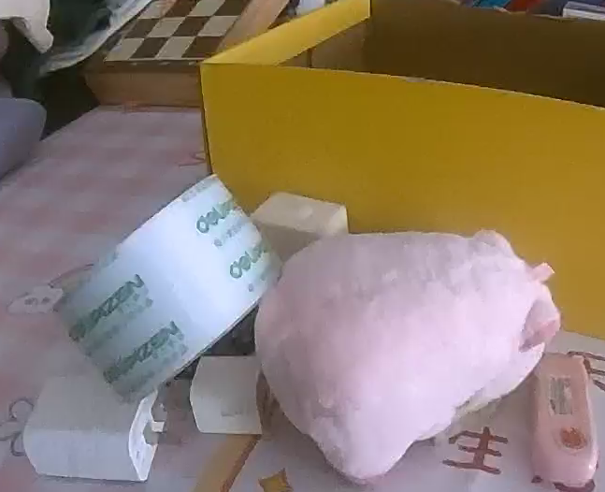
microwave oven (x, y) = not found
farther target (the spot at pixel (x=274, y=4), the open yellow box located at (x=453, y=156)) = the spot at pixel (x=274, y=4)
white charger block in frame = Y
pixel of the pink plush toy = (x=396, y=336)
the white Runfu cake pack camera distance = not in the image
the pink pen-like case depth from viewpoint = 24.9 centimetres
